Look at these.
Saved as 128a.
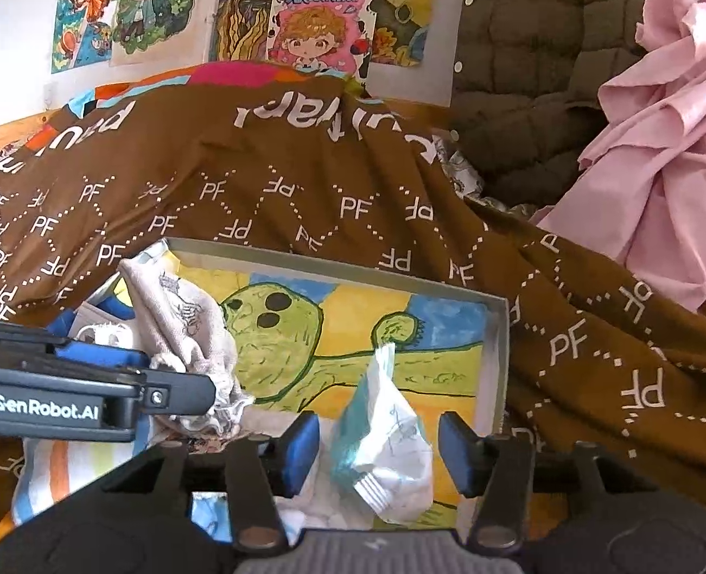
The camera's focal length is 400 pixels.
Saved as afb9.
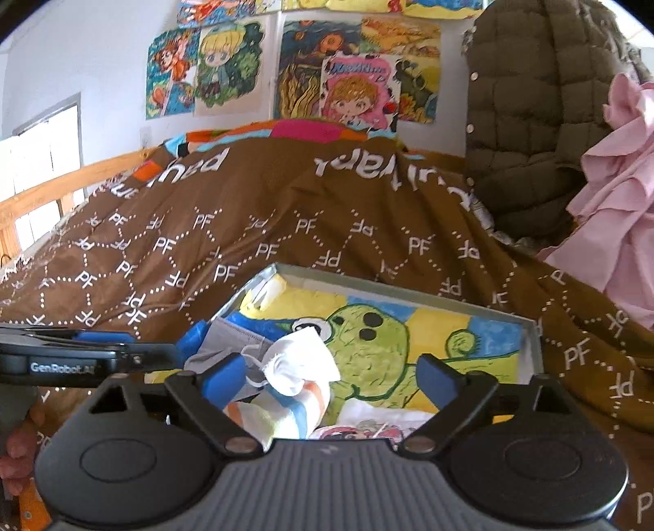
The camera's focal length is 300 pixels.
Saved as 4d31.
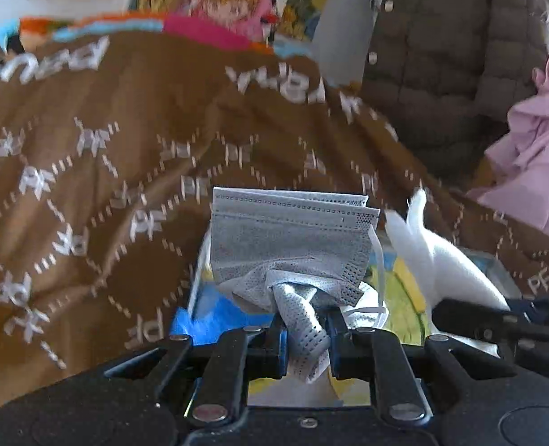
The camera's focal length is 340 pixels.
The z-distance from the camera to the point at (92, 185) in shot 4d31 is 28.9 cm.
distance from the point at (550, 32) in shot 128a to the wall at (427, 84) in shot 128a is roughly 45.8 cm
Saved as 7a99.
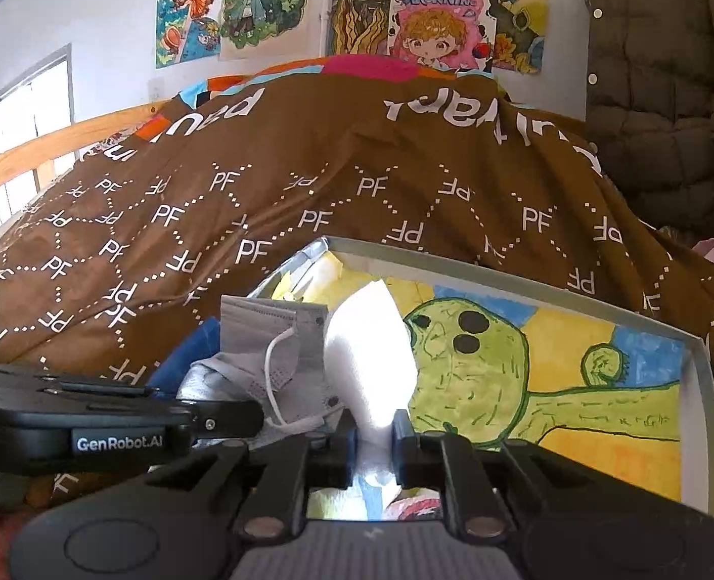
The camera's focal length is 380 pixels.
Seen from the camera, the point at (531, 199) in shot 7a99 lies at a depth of 34.4 cm.
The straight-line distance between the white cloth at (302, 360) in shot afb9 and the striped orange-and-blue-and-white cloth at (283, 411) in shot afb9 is 4.2 cm.
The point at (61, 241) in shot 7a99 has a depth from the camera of 32.7 cm.
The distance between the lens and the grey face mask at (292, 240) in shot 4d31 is 15.2 cm.
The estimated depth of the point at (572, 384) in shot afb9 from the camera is 20.9 cm.
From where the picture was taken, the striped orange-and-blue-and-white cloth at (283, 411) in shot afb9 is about 20.6 cm away.
